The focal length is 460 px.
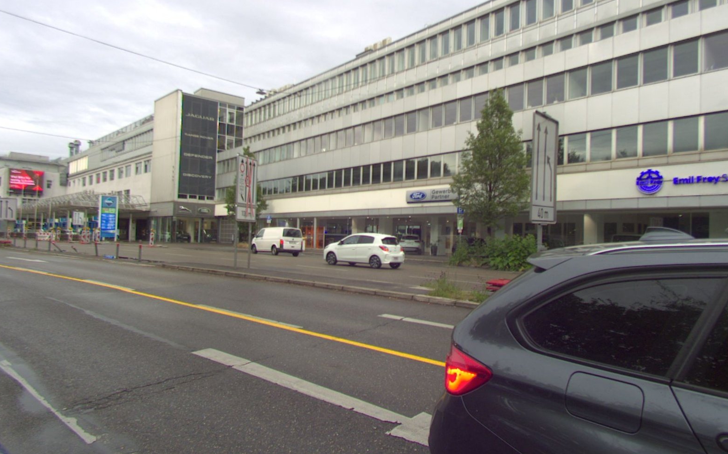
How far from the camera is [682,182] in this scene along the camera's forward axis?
69.4 ft

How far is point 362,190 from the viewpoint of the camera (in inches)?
1509

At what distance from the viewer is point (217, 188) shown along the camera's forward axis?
6129 cm

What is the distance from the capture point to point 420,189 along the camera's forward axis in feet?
110

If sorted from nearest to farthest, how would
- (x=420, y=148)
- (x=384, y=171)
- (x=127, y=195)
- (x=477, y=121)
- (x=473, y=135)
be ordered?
(x=473, y=135) < (x=477, y=121) < (x=420, y=148) < (x=384, y=171) < (x=127, y=195)

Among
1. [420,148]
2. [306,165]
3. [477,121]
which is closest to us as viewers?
[477,121]

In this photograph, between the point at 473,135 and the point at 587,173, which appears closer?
the point at 587,173

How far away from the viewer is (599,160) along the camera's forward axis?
27696 millimetres

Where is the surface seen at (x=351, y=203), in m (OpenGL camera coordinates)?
(-1.10, 1.94, -39.47)

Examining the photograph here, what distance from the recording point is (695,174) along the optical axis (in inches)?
821

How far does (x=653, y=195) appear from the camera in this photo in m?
22.1

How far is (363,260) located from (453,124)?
68.2 feet

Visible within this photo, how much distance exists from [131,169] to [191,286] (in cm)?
6742

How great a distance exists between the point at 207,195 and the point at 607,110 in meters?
49.7

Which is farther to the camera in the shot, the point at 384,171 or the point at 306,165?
the point at 306,165

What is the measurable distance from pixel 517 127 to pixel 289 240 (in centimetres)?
1587

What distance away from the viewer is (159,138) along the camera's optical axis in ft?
203

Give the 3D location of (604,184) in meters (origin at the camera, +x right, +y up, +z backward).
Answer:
(12.30, 2.14, -23.80)

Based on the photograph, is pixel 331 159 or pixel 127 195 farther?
pixel 127 195

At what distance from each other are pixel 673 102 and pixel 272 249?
2400 cm

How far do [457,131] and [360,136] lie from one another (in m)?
13.8

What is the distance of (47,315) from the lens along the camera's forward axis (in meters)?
7.74

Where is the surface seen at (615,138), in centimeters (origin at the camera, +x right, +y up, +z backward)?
(1284, 439, -2373)
